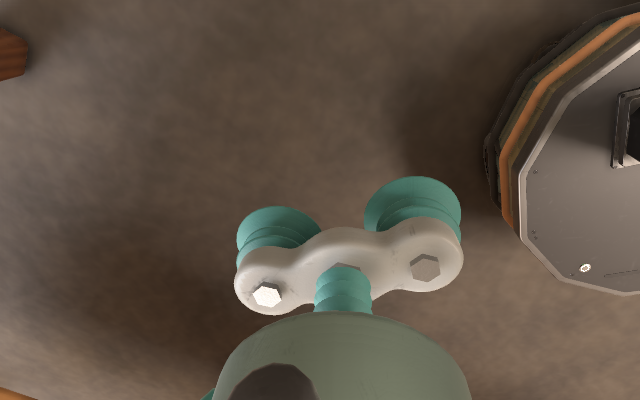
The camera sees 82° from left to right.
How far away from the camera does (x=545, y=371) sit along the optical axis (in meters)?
1.301

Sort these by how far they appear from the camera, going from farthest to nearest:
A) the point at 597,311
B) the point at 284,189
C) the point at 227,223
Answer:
the point at 597,311 → the point at 227,223 → the point at 284,189

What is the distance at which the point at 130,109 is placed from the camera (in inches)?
36.22

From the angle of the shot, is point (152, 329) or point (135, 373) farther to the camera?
point (135, 373)

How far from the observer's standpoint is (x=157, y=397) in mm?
1530

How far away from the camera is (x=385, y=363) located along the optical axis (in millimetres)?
58

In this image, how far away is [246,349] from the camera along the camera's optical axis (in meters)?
0.068

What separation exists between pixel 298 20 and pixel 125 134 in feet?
1.728

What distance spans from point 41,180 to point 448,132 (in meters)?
1.104

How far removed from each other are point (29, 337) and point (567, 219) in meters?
1.765

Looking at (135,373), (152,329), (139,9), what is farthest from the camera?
(135,373)

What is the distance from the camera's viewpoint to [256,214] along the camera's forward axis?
0.130 metres

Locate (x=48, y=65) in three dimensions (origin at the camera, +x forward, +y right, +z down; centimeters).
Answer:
(87.9, -64.2, -31.8)

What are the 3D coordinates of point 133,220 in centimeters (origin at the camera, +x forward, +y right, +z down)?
(108.9, -54.6, 6.0)

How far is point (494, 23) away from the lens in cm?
77.6

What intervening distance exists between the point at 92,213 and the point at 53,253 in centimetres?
23.6

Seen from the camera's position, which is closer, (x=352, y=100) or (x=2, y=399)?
(x=2, y=399)

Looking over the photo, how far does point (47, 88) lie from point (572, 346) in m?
1.713

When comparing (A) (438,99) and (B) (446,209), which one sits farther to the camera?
(A) (438,99)

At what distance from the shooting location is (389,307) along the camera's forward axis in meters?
1.197

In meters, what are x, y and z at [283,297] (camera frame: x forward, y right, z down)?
(0.117, -0.011, 0.031)

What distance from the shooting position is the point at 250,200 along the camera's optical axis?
102.9 cm

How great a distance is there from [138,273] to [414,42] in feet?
3.444
